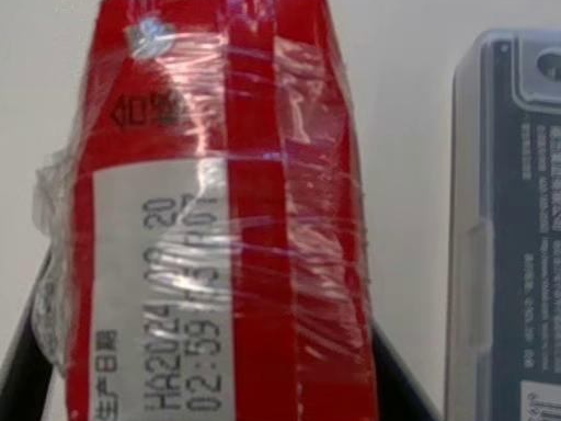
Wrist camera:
Input: For this image, determine the depth of the spot at pixel <550, 126>.
A: 113 millimeters
B: 172 millimeters
Output: B
Input: Quick one: depth of the spot at pixel <522, 104>?
A: 83 millimeters
B: 173 millimeters
Output: B
Input: What's the distance to the spot at pixel <425, 259> from the camera position?
A: 262 millimeters
B: 116 millimeters
C: 175 millimeters
D: 394 millimeters
Output: C
Input: Which is closer: the spot at pixel <542, 286>, the spot at pixel <361, 18>?
A: the spot at pixel <542, 286>
B: the spot at pixel <361, 18>
Output: A
